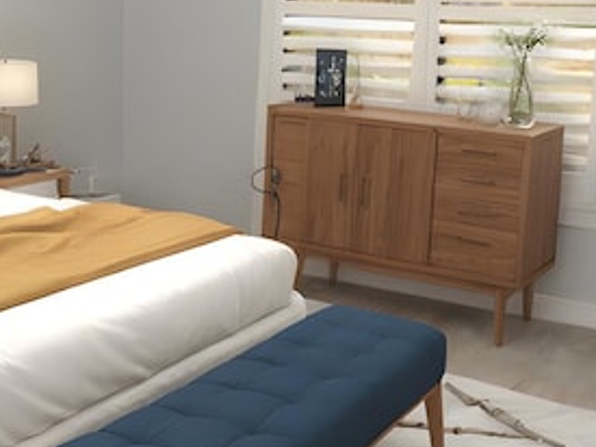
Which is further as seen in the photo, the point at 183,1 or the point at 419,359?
the point at 183,1

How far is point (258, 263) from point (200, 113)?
2.47 meters

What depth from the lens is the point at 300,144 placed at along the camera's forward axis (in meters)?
5.01

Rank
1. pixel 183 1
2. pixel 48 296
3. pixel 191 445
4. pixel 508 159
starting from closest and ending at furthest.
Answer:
pixel 191 445 → pixel 48 296 → pixel 508 159 → pixel 183 1

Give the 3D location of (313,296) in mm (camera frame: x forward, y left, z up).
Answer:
(5274, -68, -350)

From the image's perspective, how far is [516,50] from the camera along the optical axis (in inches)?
192

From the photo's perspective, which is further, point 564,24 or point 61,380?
point 564,24

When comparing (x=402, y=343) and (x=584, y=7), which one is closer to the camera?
(x=402, y=343)

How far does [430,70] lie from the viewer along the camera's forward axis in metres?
5.10

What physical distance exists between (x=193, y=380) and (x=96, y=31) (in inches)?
128

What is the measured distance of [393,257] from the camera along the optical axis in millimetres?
4853

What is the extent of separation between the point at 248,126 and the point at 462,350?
1751 mm

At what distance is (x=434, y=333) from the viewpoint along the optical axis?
10.9 feet

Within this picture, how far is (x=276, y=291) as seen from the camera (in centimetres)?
355

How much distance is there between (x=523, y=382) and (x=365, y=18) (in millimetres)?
1950

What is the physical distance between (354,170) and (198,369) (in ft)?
6.54

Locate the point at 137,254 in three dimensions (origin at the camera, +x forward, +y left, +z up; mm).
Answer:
(3296, 500, -98)

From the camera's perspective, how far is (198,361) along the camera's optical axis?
10.2 feet

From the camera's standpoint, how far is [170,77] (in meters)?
5.84

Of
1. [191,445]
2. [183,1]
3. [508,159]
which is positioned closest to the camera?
[191,445]

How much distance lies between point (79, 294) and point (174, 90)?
3060 millimetres

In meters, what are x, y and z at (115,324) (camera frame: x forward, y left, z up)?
(2.80, 0.48, -0.27)

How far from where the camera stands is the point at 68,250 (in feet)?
11.0
